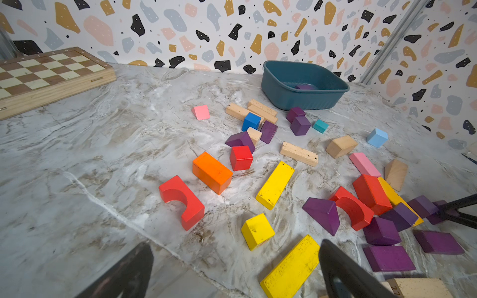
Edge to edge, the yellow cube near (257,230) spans 1.4 inches.
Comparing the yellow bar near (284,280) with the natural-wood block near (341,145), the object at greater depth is the natural-wood block.
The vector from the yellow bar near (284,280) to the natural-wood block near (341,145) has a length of 11.0 inches.
